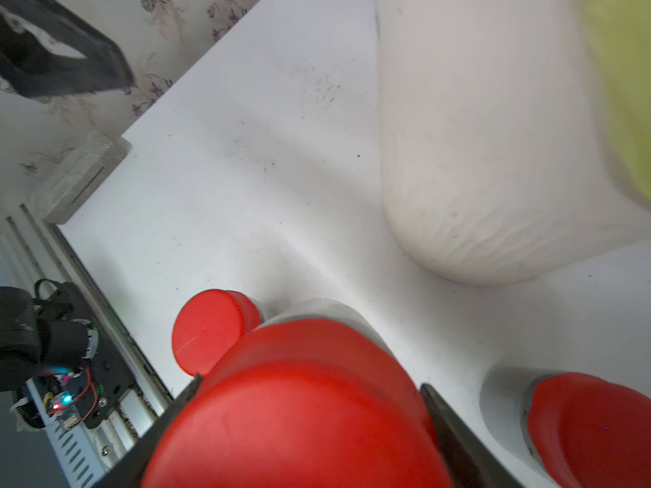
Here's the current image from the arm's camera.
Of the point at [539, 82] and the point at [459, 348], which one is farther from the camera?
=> The point at [459, 348].
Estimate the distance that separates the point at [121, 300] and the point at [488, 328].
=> 19.0 inches.
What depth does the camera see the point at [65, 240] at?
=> 17.2 inches.
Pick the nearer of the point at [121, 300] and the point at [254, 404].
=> The point at [254, 404].
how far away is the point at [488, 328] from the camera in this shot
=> 12.3 inches.
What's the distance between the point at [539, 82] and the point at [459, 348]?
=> 10.9 inches.
